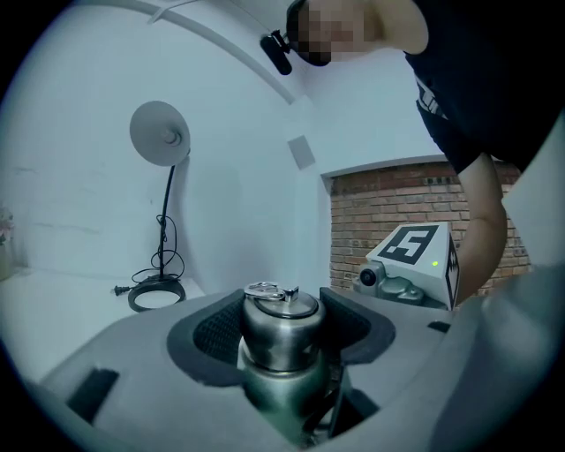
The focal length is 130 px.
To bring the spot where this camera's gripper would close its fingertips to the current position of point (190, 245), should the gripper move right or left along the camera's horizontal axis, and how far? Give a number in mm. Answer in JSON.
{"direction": "left", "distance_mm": 347}

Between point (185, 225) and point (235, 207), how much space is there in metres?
0.226

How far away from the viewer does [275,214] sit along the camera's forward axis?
77.2 centimetres

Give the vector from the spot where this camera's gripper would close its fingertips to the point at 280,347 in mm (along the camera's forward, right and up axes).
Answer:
(-50, -9, -17)

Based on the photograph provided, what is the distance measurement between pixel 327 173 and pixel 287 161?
0.966 ft

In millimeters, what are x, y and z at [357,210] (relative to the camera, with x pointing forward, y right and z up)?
(867, 529, 103)

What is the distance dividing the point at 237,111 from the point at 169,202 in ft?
2.009

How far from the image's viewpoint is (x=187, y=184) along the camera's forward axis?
16.89 inches

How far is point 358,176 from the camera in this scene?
85.5 centimetres

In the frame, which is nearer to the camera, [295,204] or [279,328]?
[279,328]

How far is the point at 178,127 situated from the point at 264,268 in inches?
26.19

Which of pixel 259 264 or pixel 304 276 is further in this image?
pixel 304 276

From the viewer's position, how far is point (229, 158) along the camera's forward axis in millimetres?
561

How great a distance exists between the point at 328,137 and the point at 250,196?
0.758 metres

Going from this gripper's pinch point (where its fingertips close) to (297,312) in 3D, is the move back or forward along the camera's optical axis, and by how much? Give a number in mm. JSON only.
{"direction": "back", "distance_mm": 43}

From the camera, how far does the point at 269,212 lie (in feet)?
2.419

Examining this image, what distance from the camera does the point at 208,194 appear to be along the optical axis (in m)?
0.492

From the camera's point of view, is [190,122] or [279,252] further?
[279,252]

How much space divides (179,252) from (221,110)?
689mm

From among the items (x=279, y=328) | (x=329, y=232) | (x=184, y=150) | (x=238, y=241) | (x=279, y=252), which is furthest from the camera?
(x=329, y=232)

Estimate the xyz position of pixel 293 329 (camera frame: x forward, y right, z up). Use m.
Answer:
(0.061, 0.006, -0.057)

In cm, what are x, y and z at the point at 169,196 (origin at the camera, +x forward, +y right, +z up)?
(38.2, -39.6, 10.1)

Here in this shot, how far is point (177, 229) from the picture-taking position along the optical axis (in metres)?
0.398

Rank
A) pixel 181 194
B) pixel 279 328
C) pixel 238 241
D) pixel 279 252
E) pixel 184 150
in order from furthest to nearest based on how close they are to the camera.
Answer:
pixel 279 252
pixel 238 241
pixel 181 194
pixel 184 150
pixel 279 328

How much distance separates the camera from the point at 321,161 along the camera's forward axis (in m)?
0.893

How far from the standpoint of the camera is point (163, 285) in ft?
0.925

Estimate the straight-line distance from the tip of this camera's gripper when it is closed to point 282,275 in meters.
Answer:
0.720
